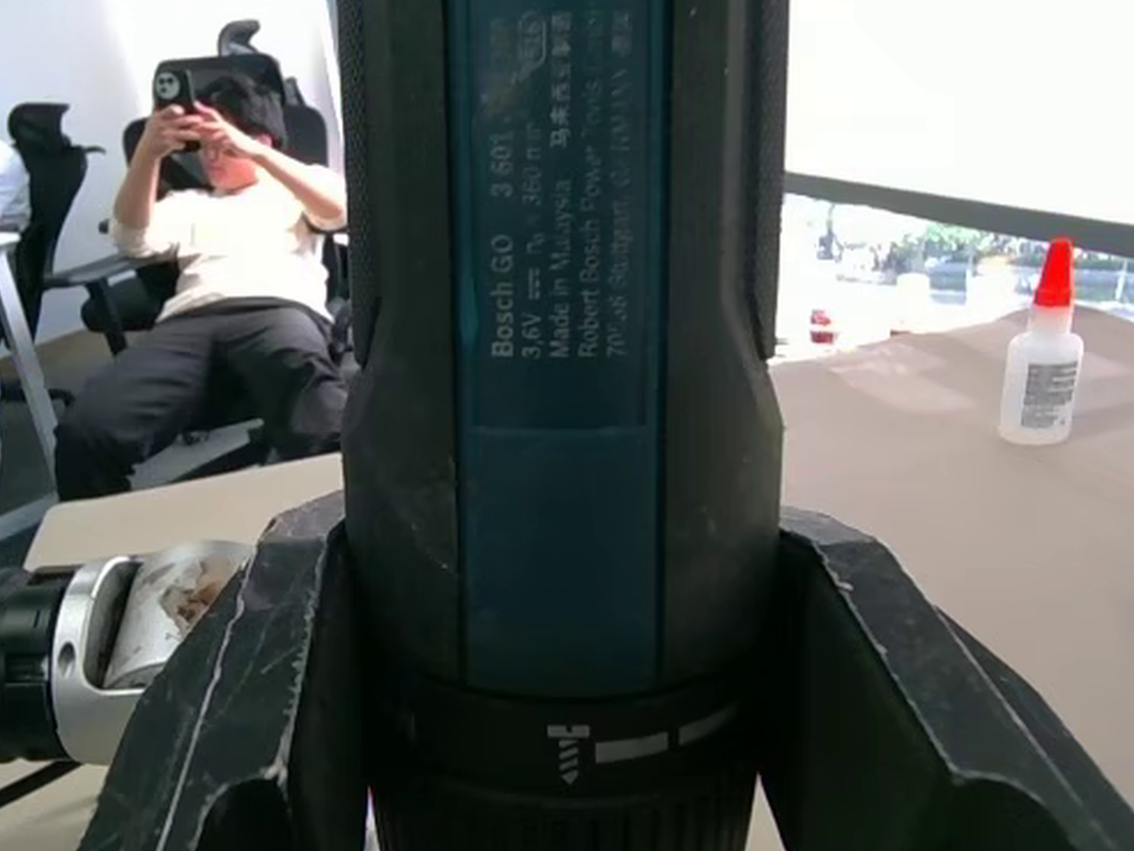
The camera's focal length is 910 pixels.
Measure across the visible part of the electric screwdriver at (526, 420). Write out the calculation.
Actual size ≈ 3.4 cm
Endpoints: (348, 420), (778, 420)
Apparent size = 778 - 348 = 430 px
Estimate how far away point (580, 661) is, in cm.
6.9
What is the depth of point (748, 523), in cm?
7.1
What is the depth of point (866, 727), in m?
0.063
